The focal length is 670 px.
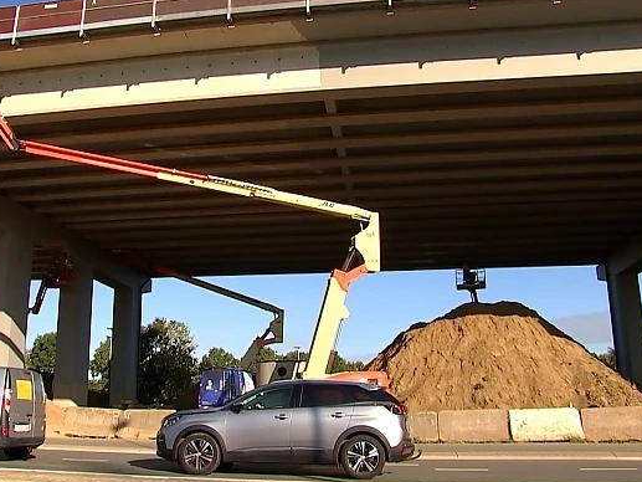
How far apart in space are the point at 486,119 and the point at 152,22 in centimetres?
1070

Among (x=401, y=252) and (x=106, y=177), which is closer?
(x=106, y=177)

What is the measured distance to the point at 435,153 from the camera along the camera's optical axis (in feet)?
78.7

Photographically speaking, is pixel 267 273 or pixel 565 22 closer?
pixel 565 22

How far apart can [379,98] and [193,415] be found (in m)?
12.3

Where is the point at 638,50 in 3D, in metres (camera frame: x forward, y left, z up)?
(17.99, -8.17, 4.93)

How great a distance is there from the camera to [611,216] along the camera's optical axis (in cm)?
3341

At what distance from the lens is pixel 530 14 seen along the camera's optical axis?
17686 mm

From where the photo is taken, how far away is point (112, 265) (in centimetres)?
3890

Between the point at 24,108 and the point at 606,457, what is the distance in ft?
58.4

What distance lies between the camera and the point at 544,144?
2393 centimetres

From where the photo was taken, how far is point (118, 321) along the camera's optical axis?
138ft

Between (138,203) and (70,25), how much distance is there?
11.7 meters

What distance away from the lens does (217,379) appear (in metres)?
24.3

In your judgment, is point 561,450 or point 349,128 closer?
point 561,450

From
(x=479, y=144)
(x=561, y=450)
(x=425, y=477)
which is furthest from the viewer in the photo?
(x=479, y=144)

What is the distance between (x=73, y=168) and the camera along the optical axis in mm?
24174

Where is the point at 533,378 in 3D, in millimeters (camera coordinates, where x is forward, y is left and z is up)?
(24725, -7522, -4886)

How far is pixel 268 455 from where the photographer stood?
1048 cm

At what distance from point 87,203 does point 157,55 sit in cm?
1228

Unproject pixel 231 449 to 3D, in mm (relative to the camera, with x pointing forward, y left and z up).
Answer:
(10563, 1423, -3297)

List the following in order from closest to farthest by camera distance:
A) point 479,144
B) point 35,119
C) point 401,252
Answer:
point 35,119, point 479,144, point 401,252

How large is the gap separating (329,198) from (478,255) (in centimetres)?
1434
